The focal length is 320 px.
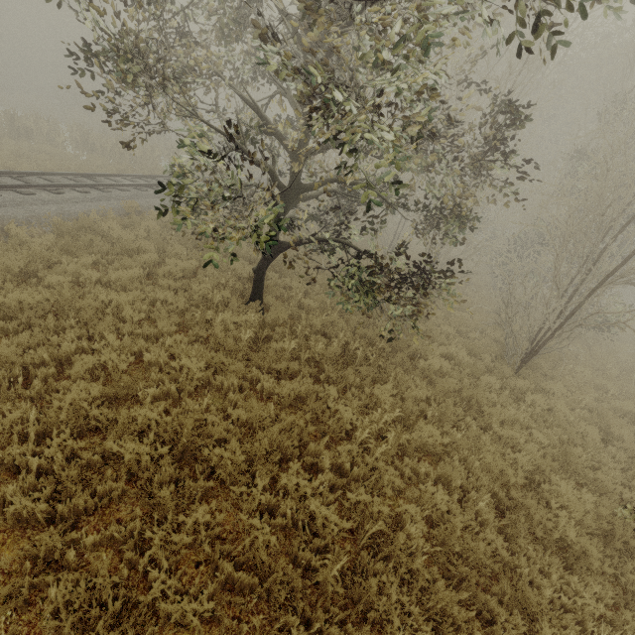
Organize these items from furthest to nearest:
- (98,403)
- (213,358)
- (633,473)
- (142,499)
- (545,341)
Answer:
(545,341)
(633,473)
(213,358)
(98,403)
(142,499)

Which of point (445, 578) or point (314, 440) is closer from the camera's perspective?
point (445, 578)

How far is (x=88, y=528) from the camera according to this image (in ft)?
12.2

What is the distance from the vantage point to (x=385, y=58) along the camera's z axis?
316 centimetres

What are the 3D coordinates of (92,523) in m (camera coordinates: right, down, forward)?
(-2.68, 2.45, 3.78)

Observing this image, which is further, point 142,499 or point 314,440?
point 314,440

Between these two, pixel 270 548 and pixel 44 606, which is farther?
pixel 270 548

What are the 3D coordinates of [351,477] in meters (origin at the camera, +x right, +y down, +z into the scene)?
(0.55, 2.58, 5.12)

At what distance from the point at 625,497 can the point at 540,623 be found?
4.15 metres

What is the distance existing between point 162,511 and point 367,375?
16.5 feet

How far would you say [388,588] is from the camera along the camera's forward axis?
377 centimetres

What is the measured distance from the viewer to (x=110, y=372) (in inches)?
219

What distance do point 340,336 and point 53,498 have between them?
6085 mm

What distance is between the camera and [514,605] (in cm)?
399

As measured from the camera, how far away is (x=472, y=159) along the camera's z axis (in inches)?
262

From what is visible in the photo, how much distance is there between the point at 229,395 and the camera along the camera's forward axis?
5.78 m

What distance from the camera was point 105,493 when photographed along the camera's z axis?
401 cm

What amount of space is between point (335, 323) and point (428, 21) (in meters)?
7.01

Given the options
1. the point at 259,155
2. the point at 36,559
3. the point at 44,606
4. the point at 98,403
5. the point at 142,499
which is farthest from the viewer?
the point at 259,155

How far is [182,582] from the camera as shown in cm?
353

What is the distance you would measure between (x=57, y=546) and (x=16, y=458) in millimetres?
1197
